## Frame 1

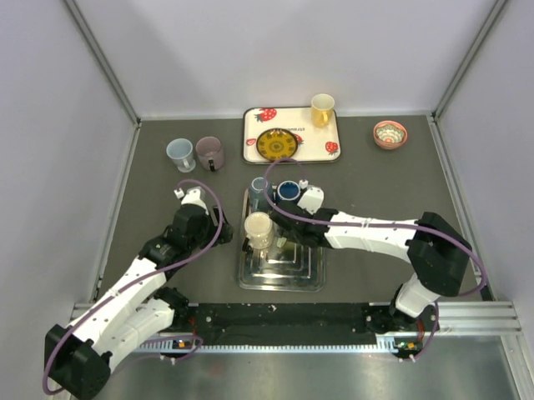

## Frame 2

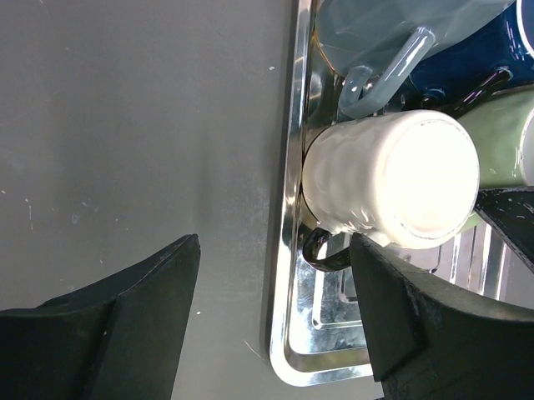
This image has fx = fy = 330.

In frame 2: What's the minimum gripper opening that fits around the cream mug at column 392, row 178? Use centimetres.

7.6

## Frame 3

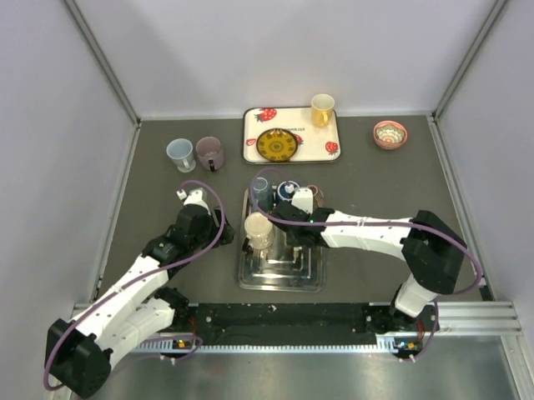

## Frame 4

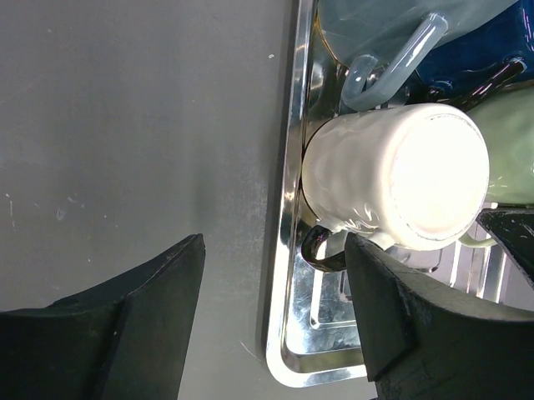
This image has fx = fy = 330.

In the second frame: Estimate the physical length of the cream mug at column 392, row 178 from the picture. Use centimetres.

11.5

